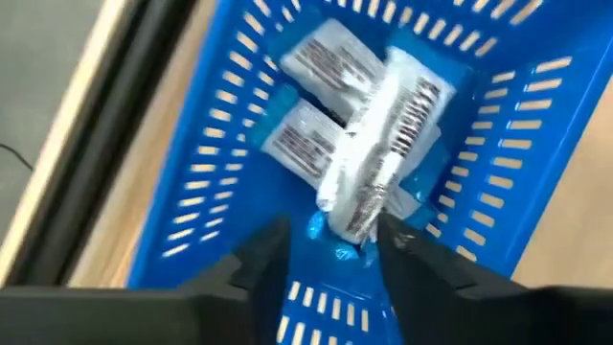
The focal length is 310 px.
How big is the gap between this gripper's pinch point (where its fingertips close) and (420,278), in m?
0.041

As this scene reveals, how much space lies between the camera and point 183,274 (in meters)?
0.124

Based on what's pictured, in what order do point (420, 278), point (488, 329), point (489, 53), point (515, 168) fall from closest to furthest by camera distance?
point (488, 329) → point (420, 278) → point (515, 168) → point (489, 53)

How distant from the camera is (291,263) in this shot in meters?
0.156

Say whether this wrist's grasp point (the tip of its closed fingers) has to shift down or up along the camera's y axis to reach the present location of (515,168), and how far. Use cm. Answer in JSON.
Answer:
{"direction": "up", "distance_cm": 2.1}

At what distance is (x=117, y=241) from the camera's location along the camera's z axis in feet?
0.546

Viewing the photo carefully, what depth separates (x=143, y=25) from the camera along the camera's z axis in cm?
14.1

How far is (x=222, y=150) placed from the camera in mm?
127

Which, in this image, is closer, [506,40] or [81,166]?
[506,40]

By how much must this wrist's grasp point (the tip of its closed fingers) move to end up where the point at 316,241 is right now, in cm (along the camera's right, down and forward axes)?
(-0.6, 1.4, 4.4)

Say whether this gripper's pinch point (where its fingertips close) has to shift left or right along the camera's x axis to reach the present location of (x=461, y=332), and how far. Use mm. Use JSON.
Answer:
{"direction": "right", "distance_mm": 18}

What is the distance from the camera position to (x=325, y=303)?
142mm

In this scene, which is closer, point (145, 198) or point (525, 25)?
point (525, 25)

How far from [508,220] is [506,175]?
16 mm

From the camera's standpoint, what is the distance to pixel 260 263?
69 millimetres

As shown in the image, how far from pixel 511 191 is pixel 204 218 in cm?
11.4

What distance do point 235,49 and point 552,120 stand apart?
0.341 ft

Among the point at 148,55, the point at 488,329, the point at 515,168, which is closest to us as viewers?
the point at 488,329

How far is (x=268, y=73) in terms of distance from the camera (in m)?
0.135

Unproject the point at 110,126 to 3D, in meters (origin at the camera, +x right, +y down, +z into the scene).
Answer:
(-0.097, -0.024, 0.150)

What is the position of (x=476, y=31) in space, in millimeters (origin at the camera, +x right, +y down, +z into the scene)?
(63, -54, 116)

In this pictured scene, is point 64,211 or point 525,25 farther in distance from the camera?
point 64,211

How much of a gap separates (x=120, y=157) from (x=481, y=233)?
16.9 cm

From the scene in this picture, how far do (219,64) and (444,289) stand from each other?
0.093m

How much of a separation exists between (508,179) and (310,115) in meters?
0.077

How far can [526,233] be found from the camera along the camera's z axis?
0.090 meters

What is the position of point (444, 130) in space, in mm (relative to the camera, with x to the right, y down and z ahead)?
(61, -20, 137)
